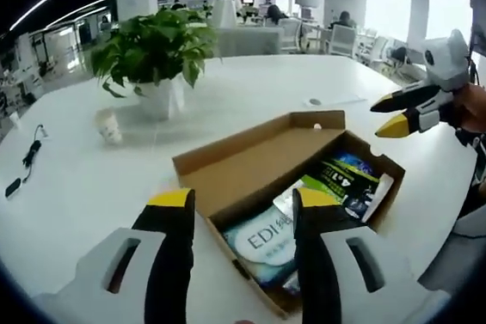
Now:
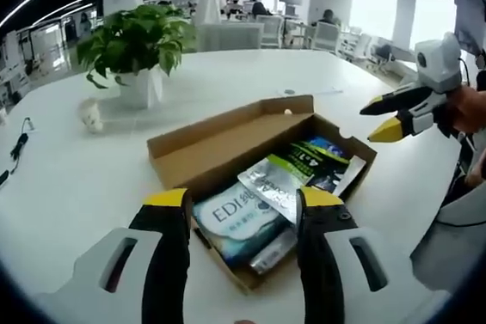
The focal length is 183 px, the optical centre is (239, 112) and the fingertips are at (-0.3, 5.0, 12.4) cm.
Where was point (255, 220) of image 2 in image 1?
[291, 245]
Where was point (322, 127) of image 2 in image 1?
[353, 144]
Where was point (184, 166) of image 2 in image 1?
[214, 185]
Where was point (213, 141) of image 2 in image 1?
[242, 158]
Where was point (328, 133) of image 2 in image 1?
[358, 150]
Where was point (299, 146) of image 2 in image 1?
[331, 164]
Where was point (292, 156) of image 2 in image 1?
[325, 177]
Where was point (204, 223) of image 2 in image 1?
[239, 250]
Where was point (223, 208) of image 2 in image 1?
[259, 235]
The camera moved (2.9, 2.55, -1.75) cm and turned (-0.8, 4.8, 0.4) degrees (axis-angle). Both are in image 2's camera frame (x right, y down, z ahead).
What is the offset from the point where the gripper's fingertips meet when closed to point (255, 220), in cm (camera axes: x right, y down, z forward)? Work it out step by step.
Same point in image 1: (291, 245)
Lens distortion: too large to triangulate
Estimated depth ≈ 19.1 cm
Right of the camera ≈ 1.9 cm
Down from the camera ≈ 12.9 cm
From the fingertips = (right, down, depth) - fingertips = (1.9, 12.9, 19.1) - (-0.3, 5.0, 12.4) = (2.2, 7.9, 6.7) cm
If I closed now, would that point be between the fingertips? no
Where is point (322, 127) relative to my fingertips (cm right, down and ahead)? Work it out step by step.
Same point in image 1: (353, 144)
Lens distortion: too large to triangulate
Estimated depth ≈ 32.7 cm
Right of the camera ≈ 16.2 cm
Down from the camera ≈ 2.9 cm
From the fingertips = (right, down, depth) - fingertips = (16.2, 2.9, 32.7) - (-0.3, 5.0, 12.4) = (16.5, -2.1, 20.3) cm
If I closed now, would that point be between the fingertips? no
